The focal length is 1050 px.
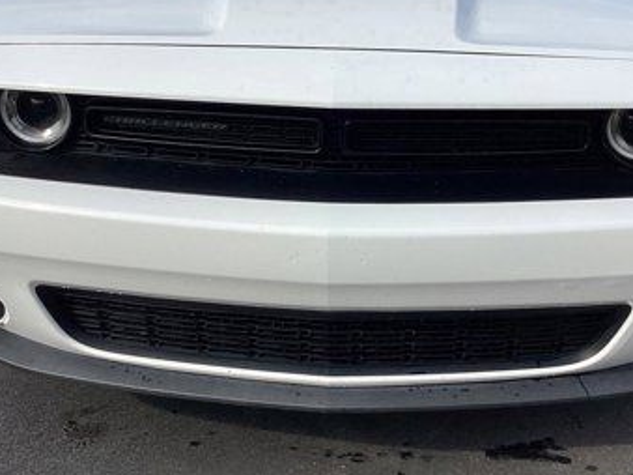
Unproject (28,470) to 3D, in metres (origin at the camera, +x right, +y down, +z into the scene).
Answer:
(-0.70, 0.56, 2.61)

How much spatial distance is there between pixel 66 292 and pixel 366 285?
2.31 feet

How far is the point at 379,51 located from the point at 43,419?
139 centimetres

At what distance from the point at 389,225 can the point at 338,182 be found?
17 centimetres

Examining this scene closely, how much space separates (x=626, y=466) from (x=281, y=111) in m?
1.27

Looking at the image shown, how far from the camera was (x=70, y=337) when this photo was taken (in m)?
2.43

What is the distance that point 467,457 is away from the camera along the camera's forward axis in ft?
8.74

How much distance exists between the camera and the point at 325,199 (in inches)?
84.6

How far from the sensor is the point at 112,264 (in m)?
2.21

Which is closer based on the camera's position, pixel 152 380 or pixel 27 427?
pixel 152 380

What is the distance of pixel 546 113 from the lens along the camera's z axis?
2.19 metres

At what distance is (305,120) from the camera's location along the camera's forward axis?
2.19 meters

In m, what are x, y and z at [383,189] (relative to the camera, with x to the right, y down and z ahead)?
(0.14, -0.10, 2.18)

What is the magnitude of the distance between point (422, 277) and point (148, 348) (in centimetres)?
68

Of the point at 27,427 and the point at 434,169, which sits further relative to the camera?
the point at 27,427

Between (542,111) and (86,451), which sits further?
(86,451)

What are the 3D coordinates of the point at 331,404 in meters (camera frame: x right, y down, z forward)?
(0.03, 0.36, 2.28)

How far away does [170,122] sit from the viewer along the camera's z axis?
2.26 metres

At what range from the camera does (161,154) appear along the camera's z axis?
230cm

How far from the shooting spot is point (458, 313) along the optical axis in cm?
223

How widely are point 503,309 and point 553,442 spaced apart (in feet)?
2.17
